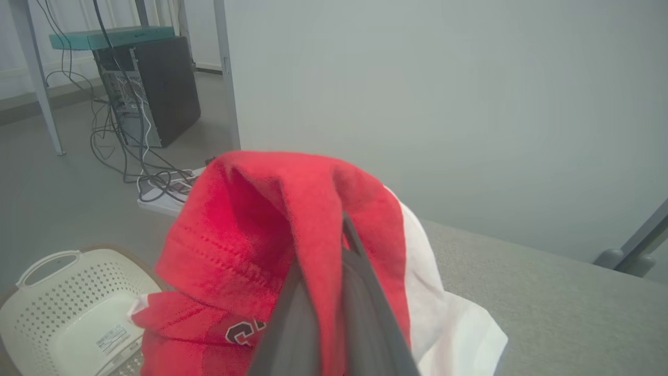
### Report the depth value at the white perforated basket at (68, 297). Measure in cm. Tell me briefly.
The camera sees the white perforated basket at (68, 297) at a depth of 51.9 centimetres.

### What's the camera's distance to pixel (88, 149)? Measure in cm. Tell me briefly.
From where the picture was taken, pixel (88, 149) is about 119.0 centimetres away.

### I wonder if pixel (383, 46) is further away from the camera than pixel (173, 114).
Nope.

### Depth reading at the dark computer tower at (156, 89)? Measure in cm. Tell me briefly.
The dark computer tower at (156, 89) lies at roughly 112.5 centimetres from the camera.

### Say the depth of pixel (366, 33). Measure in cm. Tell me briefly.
The distance between the lens and pixel (366, 33) is 47.1 centimetres.

